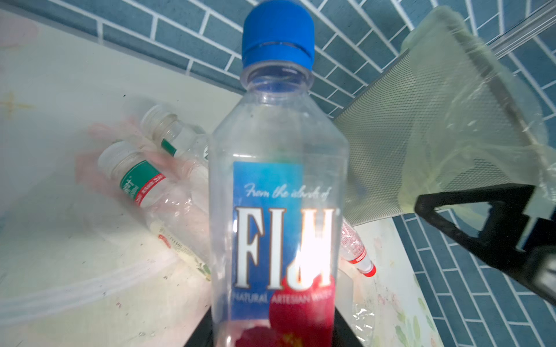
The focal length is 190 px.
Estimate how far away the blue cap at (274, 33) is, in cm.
7.5
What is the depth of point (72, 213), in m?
0.189
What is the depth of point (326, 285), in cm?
6.5
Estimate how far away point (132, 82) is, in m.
0.274
